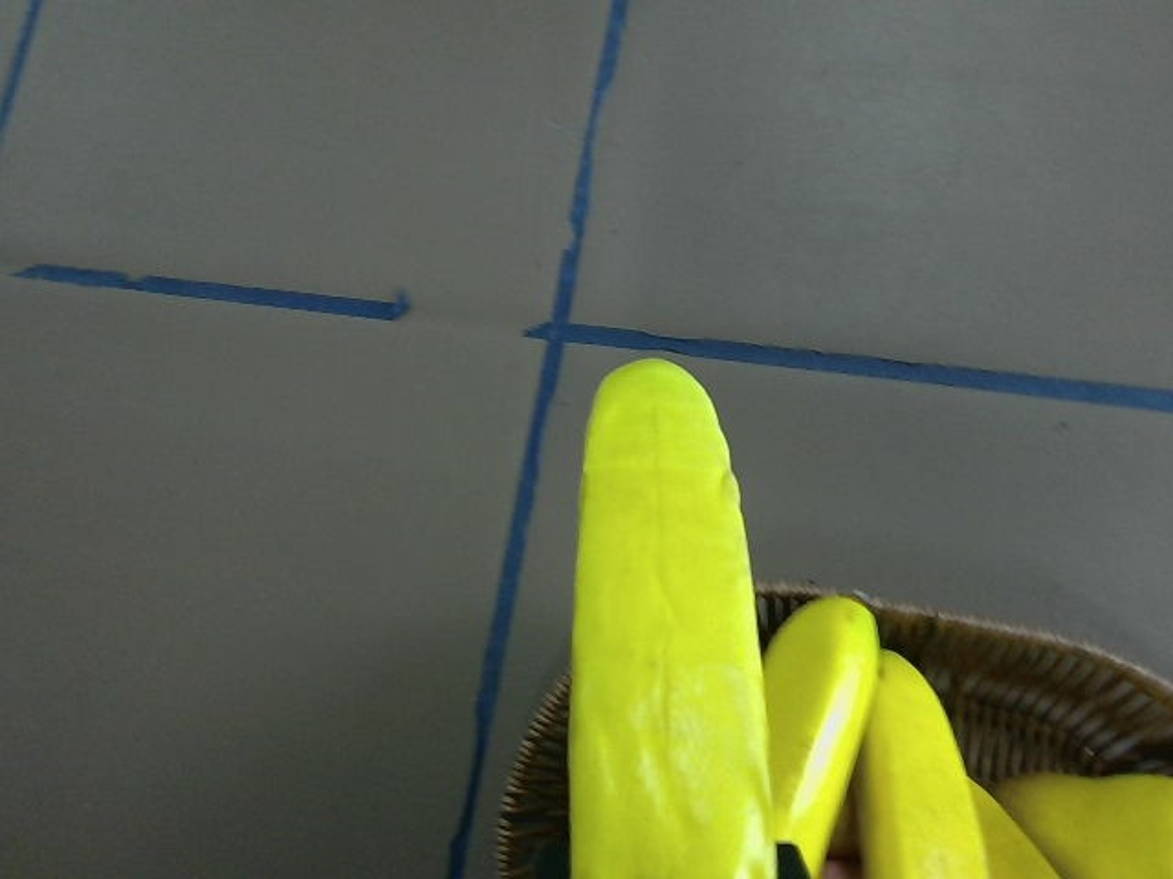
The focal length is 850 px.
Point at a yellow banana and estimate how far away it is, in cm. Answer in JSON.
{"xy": [669, 777], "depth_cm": 11.4}
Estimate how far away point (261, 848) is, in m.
0.424
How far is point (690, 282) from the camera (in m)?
0.433
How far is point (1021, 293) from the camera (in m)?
0.398
